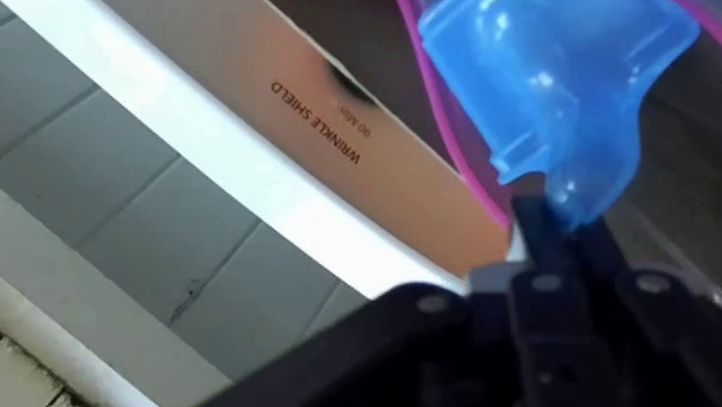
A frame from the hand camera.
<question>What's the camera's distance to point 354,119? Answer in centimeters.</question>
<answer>36.0 cm</answer>
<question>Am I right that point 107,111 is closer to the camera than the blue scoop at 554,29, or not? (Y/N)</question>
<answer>N</answer>
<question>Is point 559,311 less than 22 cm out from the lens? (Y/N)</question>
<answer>Y</answer>
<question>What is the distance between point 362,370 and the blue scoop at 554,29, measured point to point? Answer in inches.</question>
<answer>3.2 in</answer>
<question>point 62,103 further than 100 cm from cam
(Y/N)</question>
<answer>N</answer>
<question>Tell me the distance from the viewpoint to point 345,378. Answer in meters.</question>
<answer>0.104 m</answer>
